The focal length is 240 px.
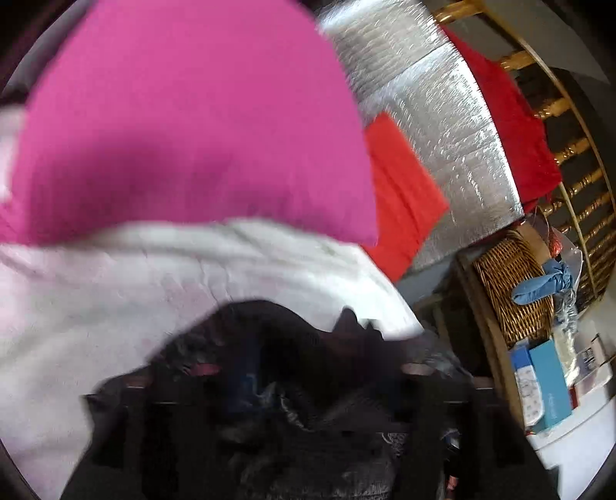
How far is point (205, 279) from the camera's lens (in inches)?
6.96

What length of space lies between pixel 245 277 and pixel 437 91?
73.7cm

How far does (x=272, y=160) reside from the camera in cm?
13.6

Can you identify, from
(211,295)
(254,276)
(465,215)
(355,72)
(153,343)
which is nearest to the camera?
(153,343)

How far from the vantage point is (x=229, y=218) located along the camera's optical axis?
0.152 metres

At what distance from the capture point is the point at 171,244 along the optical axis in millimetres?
164

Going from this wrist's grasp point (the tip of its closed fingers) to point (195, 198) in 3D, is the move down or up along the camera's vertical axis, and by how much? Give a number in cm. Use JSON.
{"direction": "up", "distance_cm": 7.3}

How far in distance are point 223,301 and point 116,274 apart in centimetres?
8.9

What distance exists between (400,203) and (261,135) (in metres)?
0.562

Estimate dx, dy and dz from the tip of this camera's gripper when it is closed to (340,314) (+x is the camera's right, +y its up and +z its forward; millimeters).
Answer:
(45, -34, 185)

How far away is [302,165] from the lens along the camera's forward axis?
15.6 centimetres

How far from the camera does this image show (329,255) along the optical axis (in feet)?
1.150

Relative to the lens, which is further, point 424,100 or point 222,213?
point 424,100

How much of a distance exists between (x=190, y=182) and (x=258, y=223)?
0.481ft

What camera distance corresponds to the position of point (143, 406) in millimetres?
50

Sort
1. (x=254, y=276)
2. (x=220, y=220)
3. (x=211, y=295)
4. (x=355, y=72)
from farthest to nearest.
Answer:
(x=355, y=72)
(x=254, y=276)
(x=211, y=295)
(x=220, y=220)

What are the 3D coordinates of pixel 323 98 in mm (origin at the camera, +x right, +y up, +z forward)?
(13, 144, 170)

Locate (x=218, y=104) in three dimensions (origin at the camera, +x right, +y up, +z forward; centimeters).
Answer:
(-4.9, 8.8, 10.1)

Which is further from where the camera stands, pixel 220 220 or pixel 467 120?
pixel 467 120

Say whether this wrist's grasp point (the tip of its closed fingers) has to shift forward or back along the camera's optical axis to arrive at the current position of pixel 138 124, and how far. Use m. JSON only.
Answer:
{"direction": "back", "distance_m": 0.054}

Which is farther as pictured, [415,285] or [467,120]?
[415,285]

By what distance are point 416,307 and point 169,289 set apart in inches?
44.82

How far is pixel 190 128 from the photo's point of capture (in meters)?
0.095

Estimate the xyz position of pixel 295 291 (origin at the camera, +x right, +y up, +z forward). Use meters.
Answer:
(-0.014, -0.031, 0.263)

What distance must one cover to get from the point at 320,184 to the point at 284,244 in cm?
11.5

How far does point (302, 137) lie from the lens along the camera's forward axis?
0.152 meters

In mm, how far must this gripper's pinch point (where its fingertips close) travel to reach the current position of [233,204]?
86
